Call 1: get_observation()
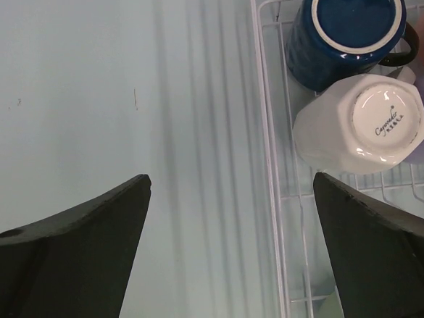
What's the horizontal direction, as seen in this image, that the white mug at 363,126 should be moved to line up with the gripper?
left
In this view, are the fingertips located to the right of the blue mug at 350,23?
no
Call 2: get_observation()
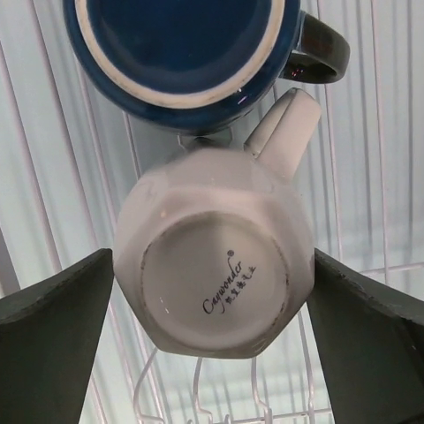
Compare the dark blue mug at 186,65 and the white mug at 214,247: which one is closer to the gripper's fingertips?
the white mug
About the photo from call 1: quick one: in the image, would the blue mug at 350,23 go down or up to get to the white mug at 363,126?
down
